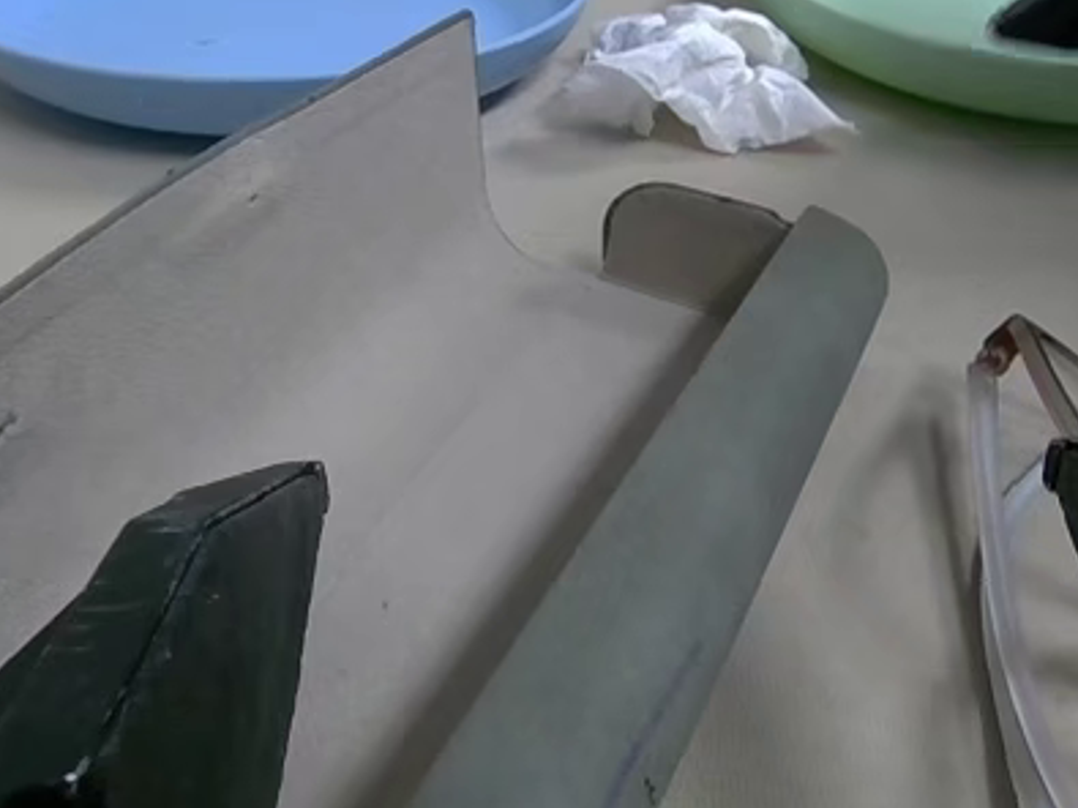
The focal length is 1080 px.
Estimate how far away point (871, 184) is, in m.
0.280
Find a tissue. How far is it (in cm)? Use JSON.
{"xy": [716, 64], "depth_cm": 28.0}
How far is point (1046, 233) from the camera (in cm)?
26.6
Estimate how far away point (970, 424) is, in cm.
19.3
